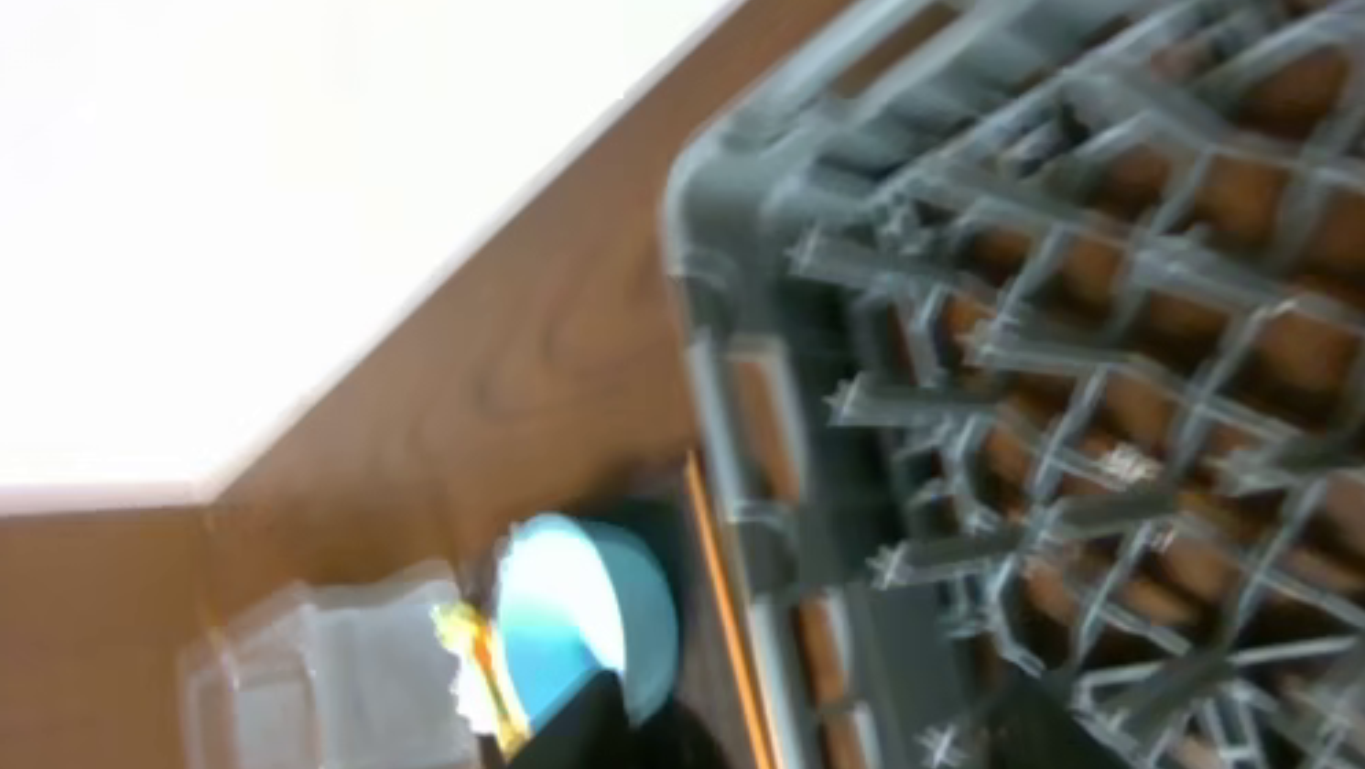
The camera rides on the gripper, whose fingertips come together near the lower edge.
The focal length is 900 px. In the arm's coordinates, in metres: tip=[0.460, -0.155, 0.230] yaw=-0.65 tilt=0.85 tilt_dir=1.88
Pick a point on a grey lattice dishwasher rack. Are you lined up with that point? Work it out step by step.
Grey lattice dishwasher rack: pixel (1077, 102)
Where the gripper would land, going straight down: (1324, 540)
Gap right in the picture ~ -0.074 m
Gap up in the picture ~ 0.147 m
Picture right, in the arm's axes = (cos(yaw), sin(yaw)) = (cos(-0.65), sin(-0.65)) = (0.796, -0.605)
Picture up, in the arm's axes = (-sin(yaw), cos(yaw)) = (0.605, 0.796)
Move = gap right * picture right + gap up * picture up = -0.074 * (0.796, -0.605) + 0.147 * (0.605, 0.796) = (0.030, 0.162) m
Target = tip + move = (0.460, -0.155) + (0.030, 0.162) = (0.490, 0.007) m
Length of the move = sqrt(0.030**2 + 0.162**2) = 0.165 m
Lined up (within 0.02 m)? 0.165 >= 0.02, so no
